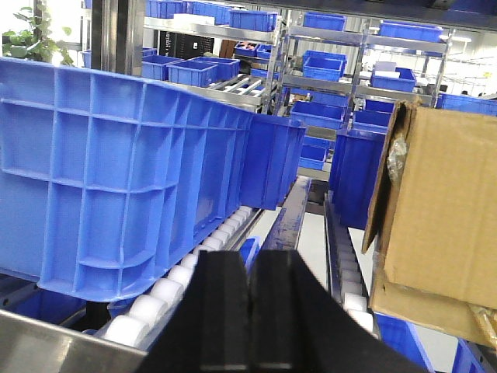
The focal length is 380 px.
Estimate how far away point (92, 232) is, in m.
0.31
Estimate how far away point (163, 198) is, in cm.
34.0
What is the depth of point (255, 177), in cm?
71.6
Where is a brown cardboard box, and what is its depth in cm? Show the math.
Location: (435, 210)
Edge pixels: (429, 107), (429, 328)
Apparent span = 328 - 107 = 221 px
Real span ~ 21.7 cm
Depth = focal length * real span / apparent span = 380 * 21.7 / 221 = 37.3 cm
